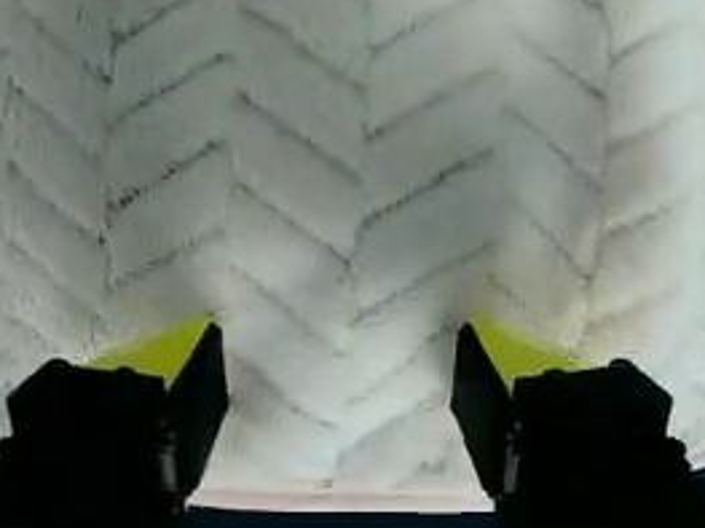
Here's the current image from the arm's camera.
Operator: How far off is the spot at pixel (210, 395) from the spot at pixel (556, 280)? Measure in cm. Leave out the unit.
Robot: 7.0
Operator: Estimate the distance between the camera and the spot at pixel (280, 360). Measure in cm. Leave out the unit.
Robot: 11.3
Operator: What's the as-the-crow-flies distance from the spot at pixel (373, 293) to the spot at pixel (213, 54)? Measure in cm. Leave out the unit.
Robot: 5.7
Operator: What distance is there between the spot at pixel (465, 148) and the spot at pixel (280, 360)? Measure in cm. Leave out the unit.
Robot: 5.6
Operator: Estimate how far from the lens the spot at pixel (494, 290) is. Measure in cm. Leave out the unit.
Robot: 11.1
